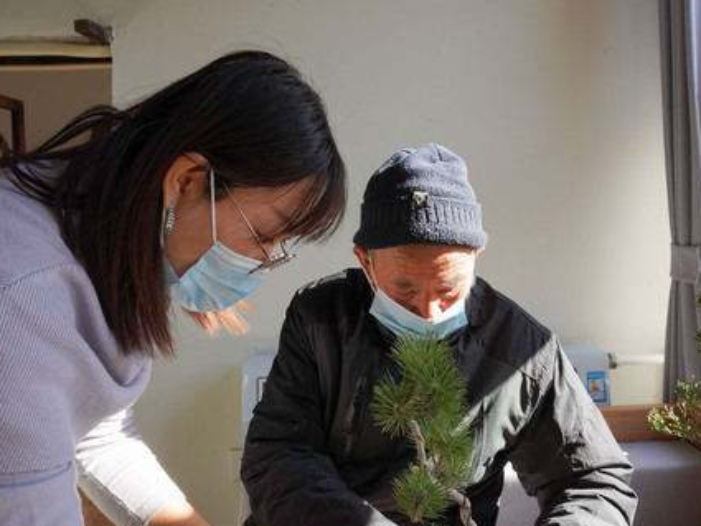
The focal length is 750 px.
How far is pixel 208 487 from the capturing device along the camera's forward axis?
9.38 ft

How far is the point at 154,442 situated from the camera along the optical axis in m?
2.85

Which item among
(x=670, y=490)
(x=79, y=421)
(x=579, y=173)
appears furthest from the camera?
(x=579, y=173)

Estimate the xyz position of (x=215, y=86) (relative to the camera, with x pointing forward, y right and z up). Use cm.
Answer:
(94, -16, 22)

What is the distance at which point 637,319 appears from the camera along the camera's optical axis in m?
2.73

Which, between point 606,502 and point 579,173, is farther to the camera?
point 579,173

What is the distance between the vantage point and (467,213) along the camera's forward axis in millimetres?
1446

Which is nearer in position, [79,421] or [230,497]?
[79,421]

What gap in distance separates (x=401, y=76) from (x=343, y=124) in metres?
0.27

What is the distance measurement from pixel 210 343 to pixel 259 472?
133 cm

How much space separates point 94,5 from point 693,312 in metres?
2.37

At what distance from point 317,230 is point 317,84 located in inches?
69.7

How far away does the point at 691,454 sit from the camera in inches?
90.8

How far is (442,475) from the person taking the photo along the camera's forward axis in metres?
1.00

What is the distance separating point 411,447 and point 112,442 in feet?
1.90

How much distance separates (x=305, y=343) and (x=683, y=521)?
1430 millimetres

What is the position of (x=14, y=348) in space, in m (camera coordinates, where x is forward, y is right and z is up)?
(0.73, -0.32, -0.08)

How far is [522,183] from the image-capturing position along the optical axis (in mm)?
2734

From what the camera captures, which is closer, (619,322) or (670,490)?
(670,490)

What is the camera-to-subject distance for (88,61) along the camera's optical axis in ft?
10.2

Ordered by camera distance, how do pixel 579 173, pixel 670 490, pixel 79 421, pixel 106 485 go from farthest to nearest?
pixel 579 173
pixel 670 490
pixel 106 485
pixel 79 421

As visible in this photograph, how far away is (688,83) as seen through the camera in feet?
7.80

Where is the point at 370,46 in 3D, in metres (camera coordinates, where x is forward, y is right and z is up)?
(2.75, 0.08, 0.78)
